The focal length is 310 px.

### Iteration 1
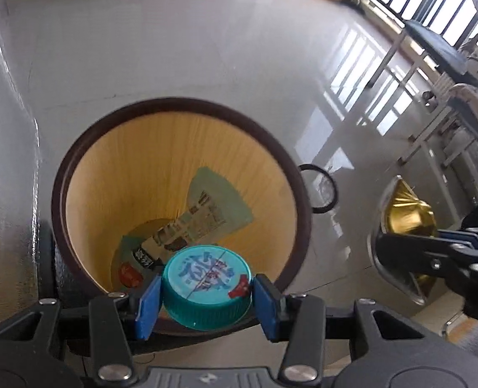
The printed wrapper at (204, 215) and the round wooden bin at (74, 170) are 0.7 feet apart.

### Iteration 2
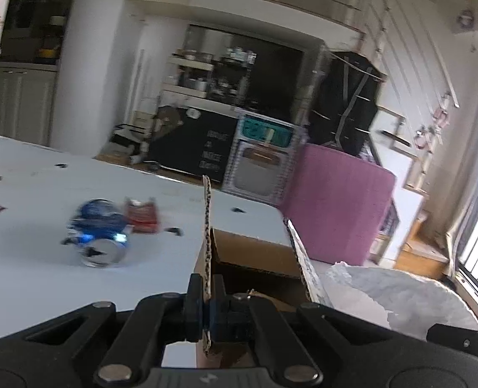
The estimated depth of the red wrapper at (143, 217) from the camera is 1.6 feet.
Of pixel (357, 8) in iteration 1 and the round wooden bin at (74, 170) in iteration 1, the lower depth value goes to the round wooden bin at (74, 170) in iteration 1.
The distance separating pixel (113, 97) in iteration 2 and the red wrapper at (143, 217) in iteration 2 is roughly 7.0 feet.
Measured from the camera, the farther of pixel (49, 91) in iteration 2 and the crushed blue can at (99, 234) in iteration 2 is pixel (49, 91) in iteration 2.
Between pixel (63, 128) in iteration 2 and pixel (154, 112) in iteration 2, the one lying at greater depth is pixel (154, 112) in iteration 2.
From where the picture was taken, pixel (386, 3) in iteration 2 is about 5.9 feet away.
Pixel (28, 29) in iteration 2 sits 7.6 feet from the camera.
